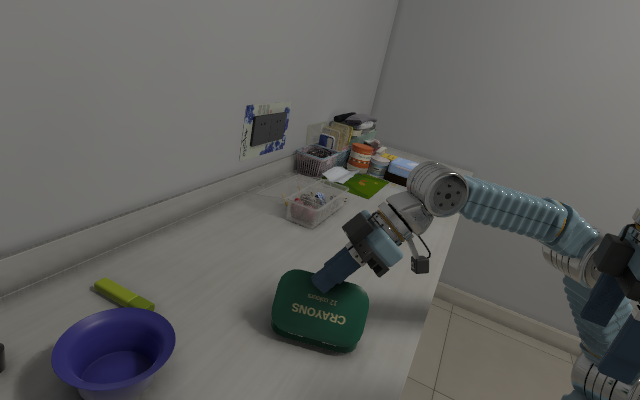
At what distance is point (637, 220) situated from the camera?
38.6cm

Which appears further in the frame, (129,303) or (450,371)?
(450,371)

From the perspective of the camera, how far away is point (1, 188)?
54.0cm

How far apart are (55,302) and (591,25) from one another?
2.025 meters

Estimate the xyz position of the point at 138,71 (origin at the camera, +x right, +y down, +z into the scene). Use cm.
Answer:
(-32.2, -22.8, 67.7)

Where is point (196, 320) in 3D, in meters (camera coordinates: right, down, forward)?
(-0.200, 0.195, 0.618)

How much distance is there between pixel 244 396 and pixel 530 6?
73.80 inches

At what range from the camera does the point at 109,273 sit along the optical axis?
680 millimetres

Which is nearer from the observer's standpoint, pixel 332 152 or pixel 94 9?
pixel 94 9

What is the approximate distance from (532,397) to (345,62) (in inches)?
63.48

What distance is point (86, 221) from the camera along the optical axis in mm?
685

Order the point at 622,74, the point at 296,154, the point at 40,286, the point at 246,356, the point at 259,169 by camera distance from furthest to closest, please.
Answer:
the point at 622,74, the point at 296,154, the point at 259,169, the point at 40,286, the point at 246,356

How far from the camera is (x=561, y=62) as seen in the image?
1653mm

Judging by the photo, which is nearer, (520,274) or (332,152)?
(332,152)

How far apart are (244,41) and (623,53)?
1.578 meters

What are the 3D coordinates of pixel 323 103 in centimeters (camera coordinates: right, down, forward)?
(1.3, -36.8, 145.5)

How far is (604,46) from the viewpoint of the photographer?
157.8cm

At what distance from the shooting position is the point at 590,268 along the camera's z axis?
24.27 inches

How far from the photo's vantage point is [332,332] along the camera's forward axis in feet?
1.962

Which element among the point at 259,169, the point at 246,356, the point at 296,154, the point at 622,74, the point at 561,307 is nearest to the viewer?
the point at 246,356

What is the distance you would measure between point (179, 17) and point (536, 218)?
71.7cm

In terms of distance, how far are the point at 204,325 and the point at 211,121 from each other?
19.24 inches

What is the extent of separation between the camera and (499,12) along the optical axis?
1698 millimetres
